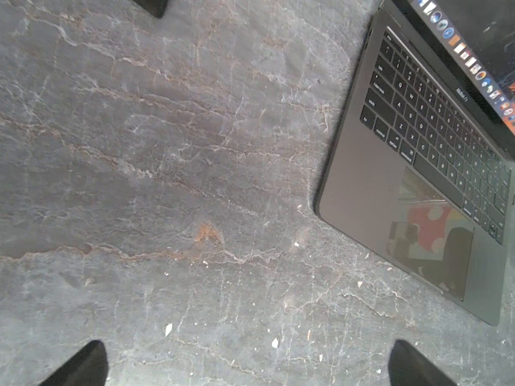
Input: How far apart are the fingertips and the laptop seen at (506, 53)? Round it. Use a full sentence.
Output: The distance separating the laptop seen at (506, 53) from the fingertips is 39 cm.
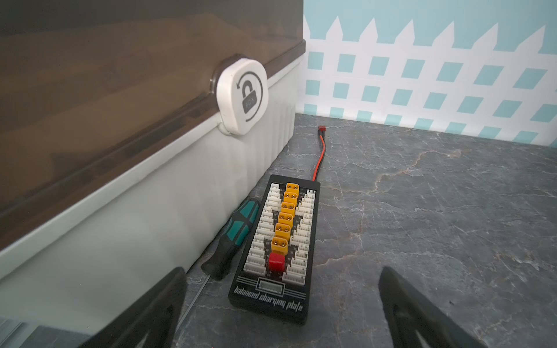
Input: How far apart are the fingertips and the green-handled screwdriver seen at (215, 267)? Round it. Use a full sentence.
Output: The distance separating the green-handled screwdriver seen at (215, 267) from the fingertips is 10 cm.
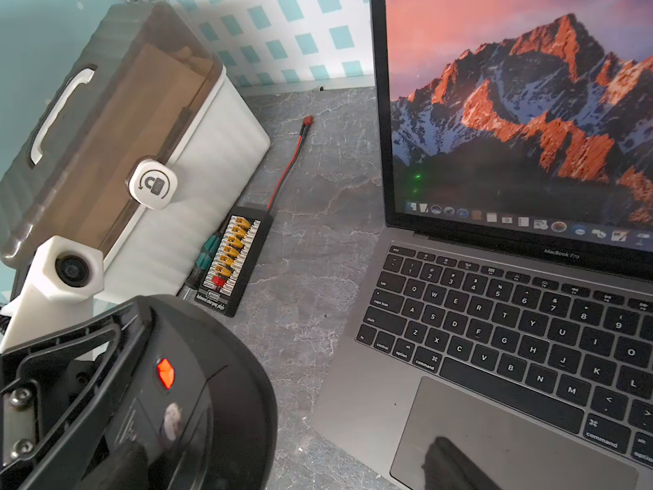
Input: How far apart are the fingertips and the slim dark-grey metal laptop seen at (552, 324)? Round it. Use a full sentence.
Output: The distance separating the slim dark-grey metal laptop seen at (552, 324) from the fingertips is 27 cm.
